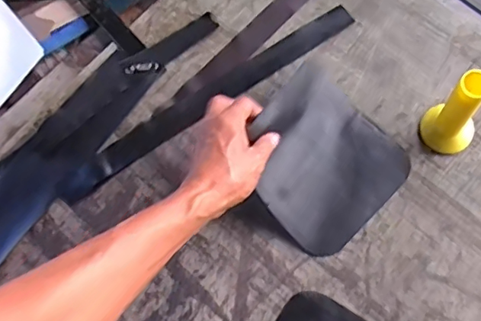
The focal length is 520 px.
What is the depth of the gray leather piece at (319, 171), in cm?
56.7
